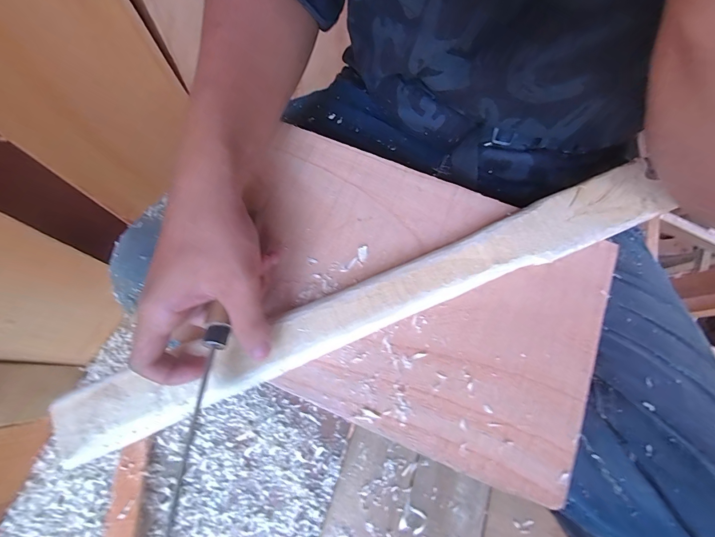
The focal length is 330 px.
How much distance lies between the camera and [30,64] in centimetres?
24.8

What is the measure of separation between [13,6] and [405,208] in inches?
12.51

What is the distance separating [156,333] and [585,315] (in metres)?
0.300

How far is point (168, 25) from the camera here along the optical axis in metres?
0.354

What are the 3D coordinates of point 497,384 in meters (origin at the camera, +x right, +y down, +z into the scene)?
(0.101, 0.083, 0.242)

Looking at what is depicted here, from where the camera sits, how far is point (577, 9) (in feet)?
0.564

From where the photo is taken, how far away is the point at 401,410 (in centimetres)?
23.5

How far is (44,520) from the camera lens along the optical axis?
0.371 meters

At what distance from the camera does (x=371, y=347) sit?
248 millimetres

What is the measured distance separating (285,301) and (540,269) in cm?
20.2

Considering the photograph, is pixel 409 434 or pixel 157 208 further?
pixel 157 208

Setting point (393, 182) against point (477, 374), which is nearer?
point (477, 374)

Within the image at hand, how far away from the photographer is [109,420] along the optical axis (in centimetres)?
21.9

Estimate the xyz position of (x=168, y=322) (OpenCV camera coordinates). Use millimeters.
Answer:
(-114, 32, 200)

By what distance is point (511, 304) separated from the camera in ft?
0.851

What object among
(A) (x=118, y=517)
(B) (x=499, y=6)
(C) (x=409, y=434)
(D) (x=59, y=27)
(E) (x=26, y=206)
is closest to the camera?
(B) (x=499, y=6)

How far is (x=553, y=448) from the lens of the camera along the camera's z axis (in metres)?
0.231

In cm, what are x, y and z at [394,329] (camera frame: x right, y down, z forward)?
(2.8, 4.5, 25.1)

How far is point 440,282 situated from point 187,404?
193mm

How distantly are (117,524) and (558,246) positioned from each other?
50.1 centimetres

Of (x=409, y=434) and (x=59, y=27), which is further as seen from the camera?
(x=59, y=27)

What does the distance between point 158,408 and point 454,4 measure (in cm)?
31.8

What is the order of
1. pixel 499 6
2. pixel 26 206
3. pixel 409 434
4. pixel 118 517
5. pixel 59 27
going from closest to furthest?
pixel 499 6 → pixel 409 434 → pixel 59 27 → pixel 26 206 → pixel 118 517
